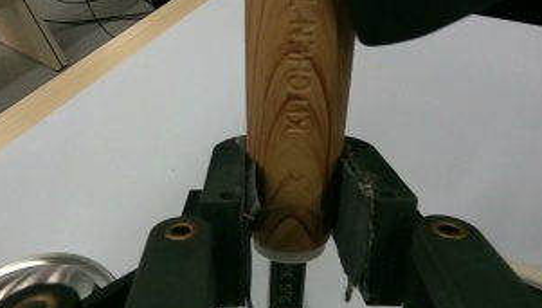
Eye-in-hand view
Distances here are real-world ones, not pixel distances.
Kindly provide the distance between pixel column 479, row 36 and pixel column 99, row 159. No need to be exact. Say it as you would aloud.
thirty-eight centimetres
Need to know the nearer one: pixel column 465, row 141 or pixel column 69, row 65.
pixel column 465, row 141
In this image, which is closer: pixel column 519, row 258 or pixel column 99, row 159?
pixel column 519, row 258
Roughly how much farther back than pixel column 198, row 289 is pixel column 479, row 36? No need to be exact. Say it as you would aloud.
thirty-three centimetres
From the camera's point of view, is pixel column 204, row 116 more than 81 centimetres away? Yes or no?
no
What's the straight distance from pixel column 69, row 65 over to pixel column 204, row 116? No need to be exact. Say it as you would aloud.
one hundred fifty-nine centimetres
